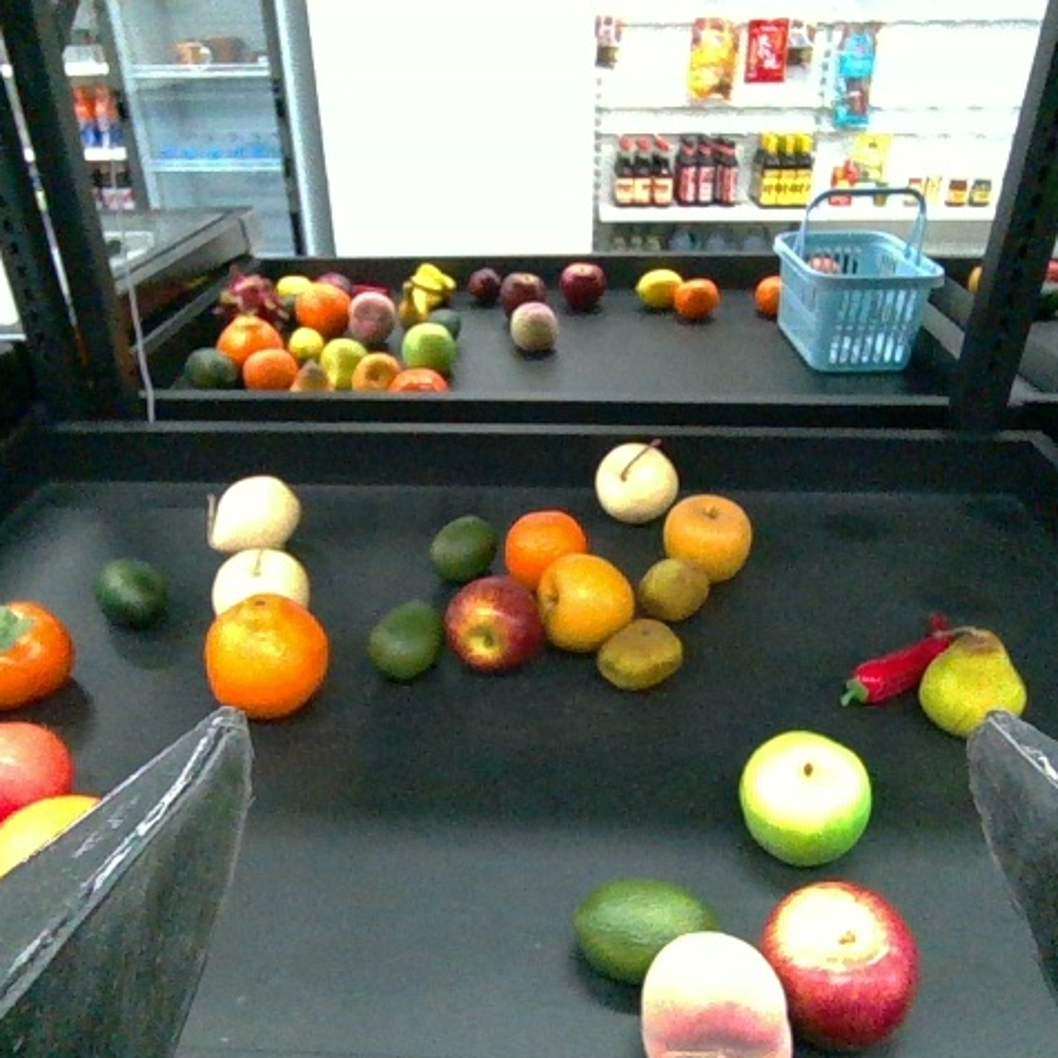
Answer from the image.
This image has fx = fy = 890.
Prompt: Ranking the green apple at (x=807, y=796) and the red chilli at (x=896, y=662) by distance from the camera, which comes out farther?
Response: the red chilli

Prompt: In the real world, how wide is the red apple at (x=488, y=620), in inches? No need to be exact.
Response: about 3 inches

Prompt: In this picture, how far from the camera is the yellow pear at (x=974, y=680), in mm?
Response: about 657 millimeters

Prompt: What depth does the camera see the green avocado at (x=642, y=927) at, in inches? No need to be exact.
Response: about 20 inches

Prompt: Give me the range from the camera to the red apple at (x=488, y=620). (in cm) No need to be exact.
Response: about 73 centimeters

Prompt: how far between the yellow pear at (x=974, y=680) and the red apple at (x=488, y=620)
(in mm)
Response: about 373 millimeters

